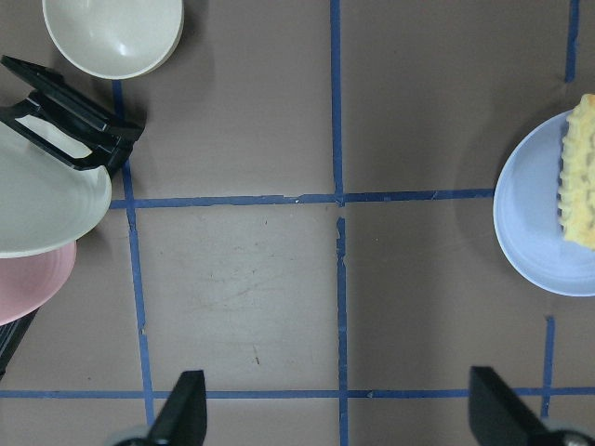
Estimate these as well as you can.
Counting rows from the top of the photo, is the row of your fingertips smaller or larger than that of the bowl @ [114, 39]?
larger
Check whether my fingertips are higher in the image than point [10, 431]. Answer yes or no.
yes
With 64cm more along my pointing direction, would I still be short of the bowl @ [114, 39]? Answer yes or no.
no
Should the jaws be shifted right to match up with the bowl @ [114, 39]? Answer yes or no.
no
